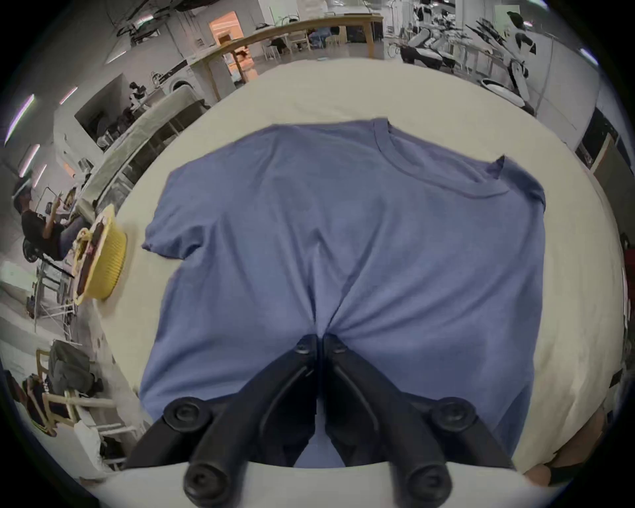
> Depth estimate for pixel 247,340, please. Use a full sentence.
The scene depth at pixel 247,340 is 12.5 centimeters.
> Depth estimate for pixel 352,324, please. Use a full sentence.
The scene depth at pixel 352,324 is 12.0 centimeters.
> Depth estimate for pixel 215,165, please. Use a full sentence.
The scene depth at pixel 215,165 is 23.1 centimeters.
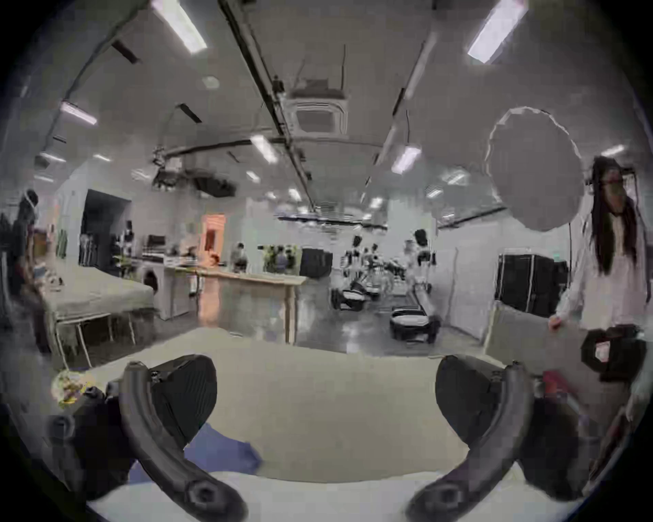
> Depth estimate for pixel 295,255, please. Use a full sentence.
The scene depth at pixel 295,255 is 774.1 centimeters.
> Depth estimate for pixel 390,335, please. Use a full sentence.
The scene depth at pixel 390,335 is 260.6 centimeters.
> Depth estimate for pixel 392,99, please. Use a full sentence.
The scene depth at pixel 392,99 is 365.5 centimeters.
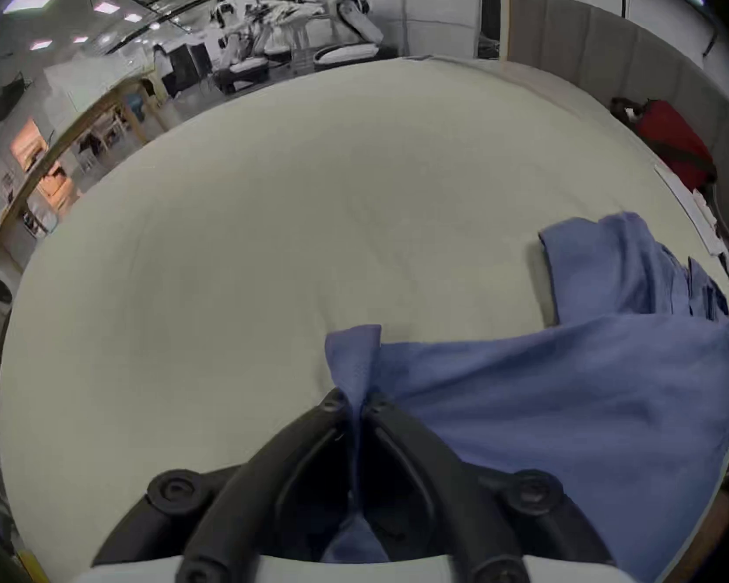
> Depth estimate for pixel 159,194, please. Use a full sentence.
The scene depth at pixel 159,194 is 23.4 centimeters.
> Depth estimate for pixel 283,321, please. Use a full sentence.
The scene depth at pixel 283,321 is 13.4 centimeters.
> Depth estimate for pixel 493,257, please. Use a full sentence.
The scene depth at pixel 493,257 is 14.4 centimeters.
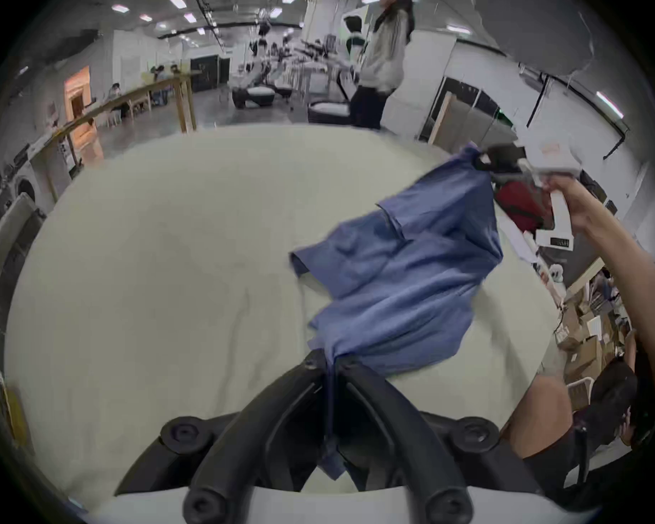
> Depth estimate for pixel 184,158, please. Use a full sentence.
The scene depth at pixel 184,158 is 46.0 centimeters.
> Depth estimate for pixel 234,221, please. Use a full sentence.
The scene depth at pixel 234,221 is 32.7 centimeters.
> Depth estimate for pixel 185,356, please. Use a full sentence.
The scene depth at pixel 185,356 is 18.4 centimeters.
